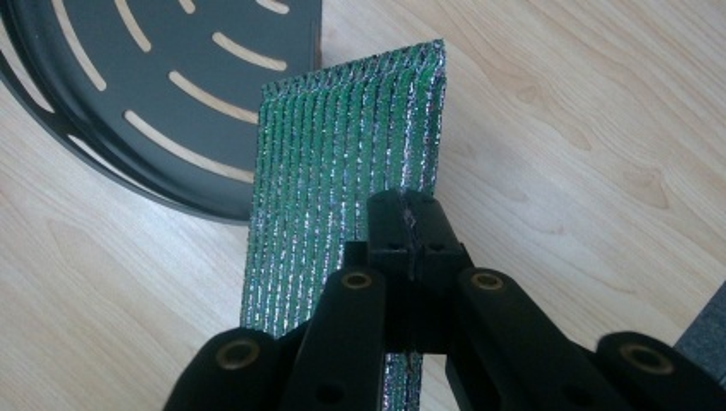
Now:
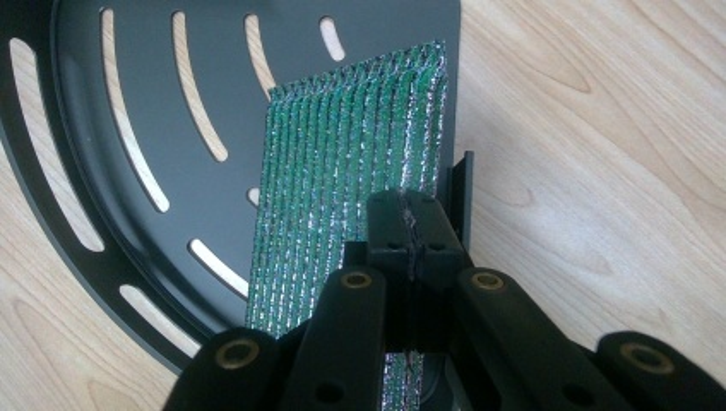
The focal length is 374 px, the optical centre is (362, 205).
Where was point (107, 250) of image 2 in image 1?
[56, 114]
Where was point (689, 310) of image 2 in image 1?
[488, 144]
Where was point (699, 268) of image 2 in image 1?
[494, 115]
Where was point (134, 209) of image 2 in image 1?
[78, 90]
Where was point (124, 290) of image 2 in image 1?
[72, 139]
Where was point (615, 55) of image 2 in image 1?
out of view
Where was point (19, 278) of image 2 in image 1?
out of view
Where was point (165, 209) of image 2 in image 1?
[103, 89]
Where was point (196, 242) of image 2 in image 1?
[129, 112]
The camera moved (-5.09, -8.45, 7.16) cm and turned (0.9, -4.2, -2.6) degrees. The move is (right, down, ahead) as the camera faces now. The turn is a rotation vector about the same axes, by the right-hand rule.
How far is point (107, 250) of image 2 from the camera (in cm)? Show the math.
Match in image 1: (56, 114)
Lens distortion: small
Corrected for the turn = (56, 114) rotated by (-0.9, 4.2, 2.6) degrees = (104, 113)
Parallax in y = 113 - 250 = -137 px
Pixels from centre = 113 - 205 = -92 px
Depth = (focal length × move down - pixels from centre × move ahead) / parallax = (374 × (-8.45) - (-92) × 7.16) / (-137) = (-3160.3 - (-658.72)) / (-137) = -2501.58 / (-137) = 18.3 cm
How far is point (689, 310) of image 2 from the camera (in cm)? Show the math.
Match in image 1: (488, 144)
Lens distortion: small
Corrected for the turn = (488, 144) rotated by (-0.9, 4.2, 2.6) degrees = (522, 155)
Parallax in x = 522 - 689 = -167 px
Pixels from centre = 522 - 362 = 160 px
Depth = (focal length × move right - pixels from centre × move ahead) / parallax = (374 × (-5.09) - 160 × 7.16) / (-167) = (-1903.66 - 1145.6) / (-167) = -3049.26 / (-167) = 18.3 cm
